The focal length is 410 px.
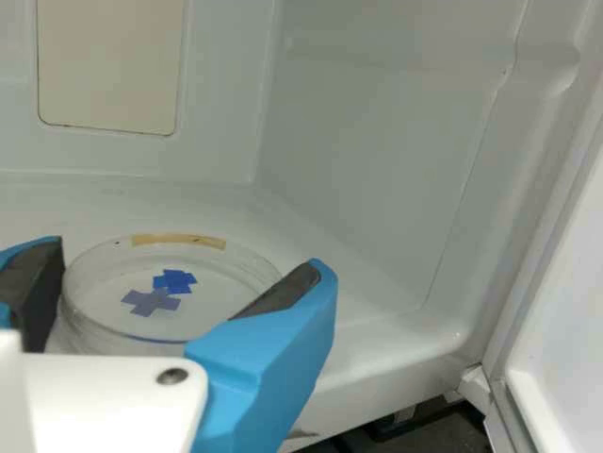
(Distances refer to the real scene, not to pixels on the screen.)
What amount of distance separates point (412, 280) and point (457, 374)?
0.184ft

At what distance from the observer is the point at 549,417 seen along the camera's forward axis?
0.158m

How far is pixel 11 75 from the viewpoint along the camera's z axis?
297mm

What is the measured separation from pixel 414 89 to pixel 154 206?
20.5 centimetres

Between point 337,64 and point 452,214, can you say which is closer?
point 452,214

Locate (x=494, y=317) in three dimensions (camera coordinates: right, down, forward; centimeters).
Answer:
(9.8, 4.8, 21.6)

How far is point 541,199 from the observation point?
18.8cm

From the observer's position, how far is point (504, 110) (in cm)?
20.1

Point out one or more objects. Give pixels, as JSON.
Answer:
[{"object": "clear round petri dish", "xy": [212, 294]}]

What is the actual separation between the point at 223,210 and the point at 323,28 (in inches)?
6.33

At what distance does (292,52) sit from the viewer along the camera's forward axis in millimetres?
348

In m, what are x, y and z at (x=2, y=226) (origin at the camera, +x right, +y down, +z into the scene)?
(-0.184, 0.000, 0.252)

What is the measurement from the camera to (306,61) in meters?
0.333

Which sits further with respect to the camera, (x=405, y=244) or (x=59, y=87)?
(x=59, y=87)

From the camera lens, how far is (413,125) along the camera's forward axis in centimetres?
24.8

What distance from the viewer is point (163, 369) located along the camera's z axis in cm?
6.6

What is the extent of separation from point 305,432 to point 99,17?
0.315 m

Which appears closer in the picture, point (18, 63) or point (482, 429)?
point (482, 429)
